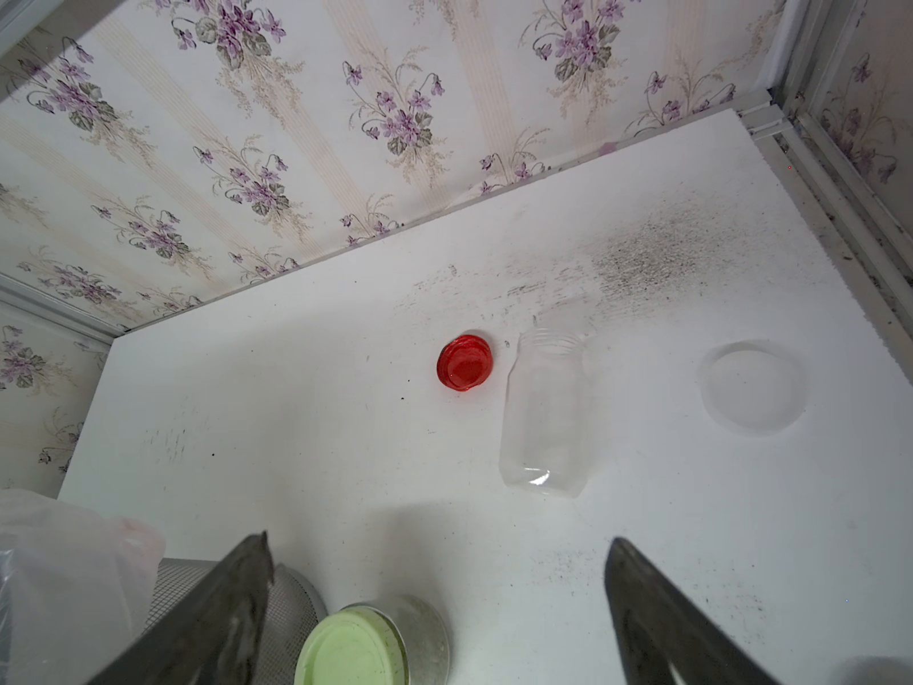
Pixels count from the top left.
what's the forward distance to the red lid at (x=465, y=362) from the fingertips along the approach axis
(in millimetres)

The red lid at (x=465, y=362) is 324 mm ahead.

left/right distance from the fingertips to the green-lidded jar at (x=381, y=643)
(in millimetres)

Maybe 37 mm to the left.

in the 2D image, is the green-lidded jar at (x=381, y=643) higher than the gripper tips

No.

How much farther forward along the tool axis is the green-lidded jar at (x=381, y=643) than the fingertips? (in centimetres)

About 8.6 cm along the axis.

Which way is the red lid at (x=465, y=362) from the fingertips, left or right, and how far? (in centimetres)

3.4 cm to the right or so.

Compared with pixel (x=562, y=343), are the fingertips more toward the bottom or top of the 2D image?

The fingertips are closer to the bottom edge than pixel (x=562, y=343).

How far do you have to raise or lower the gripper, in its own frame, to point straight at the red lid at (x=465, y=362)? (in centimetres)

Shift 13.1 cm down.

